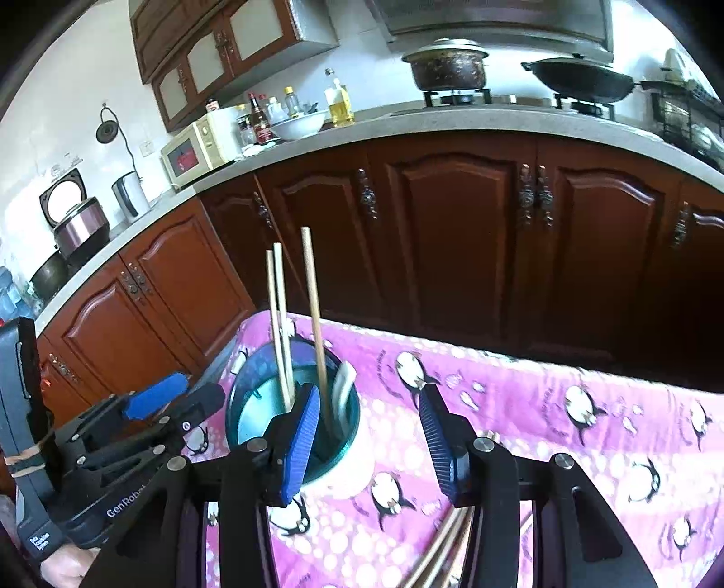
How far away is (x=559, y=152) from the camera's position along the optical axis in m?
0.39

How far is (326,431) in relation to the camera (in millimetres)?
231

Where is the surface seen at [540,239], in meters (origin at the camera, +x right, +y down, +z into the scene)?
(0.420, -0.198, 0.553)

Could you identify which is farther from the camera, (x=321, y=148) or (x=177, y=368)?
(x=177, y=368)

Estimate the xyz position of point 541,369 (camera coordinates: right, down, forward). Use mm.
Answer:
(186, 50, 248)

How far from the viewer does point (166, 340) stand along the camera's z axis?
937 millimetres

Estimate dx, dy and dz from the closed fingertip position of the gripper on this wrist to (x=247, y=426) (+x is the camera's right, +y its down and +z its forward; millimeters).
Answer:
(-108, 60, 98)

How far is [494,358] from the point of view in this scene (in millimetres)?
276

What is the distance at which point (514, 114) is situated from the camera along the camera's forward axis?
37.6 centimetres

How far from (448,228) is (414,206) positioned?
0.336 feet

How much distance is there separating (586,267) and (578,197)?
18.7cm

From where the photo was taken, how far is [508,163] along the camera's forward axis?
1.552ft

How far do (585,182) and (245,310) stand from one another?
56.43 inches

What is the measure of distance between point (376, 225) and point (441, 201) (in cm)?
20.4

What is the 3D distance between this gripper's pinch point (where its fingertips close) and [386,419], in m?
0.20

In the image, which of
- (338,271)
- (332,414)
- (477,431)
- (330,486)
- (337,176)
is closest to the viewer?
(330,486)

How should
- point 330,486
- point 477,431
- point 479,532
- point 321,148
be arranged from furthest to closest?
1. point 321,148
2. point 477,431
3. point 330,486
4. point 479,532

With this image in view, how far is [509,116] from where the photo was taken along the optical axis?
385 millimetres

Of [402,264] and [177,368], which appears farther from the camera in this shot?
[177,368]

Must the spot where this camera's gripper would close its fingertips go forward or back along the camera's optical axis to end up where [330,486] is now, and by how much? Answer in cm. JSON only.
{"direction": "forward", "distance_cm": 6.6}

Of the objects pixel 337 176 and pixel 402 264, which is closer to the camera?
pixel 337 176

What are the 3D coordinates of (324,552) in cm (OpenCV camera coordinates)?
(-4.1, 23.3, 20.8)

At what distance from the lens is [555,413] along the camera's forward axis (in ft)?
0.74

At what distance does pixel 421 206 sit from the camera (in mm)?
646

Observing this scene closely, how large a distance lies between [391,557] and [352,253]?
793 millimetres

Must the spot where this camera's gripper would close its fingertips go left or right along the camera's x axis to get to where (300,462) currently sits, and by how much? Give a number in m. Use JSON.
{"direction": "left", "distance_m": 0.023}

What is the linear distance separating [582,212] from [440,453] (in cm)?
65.9
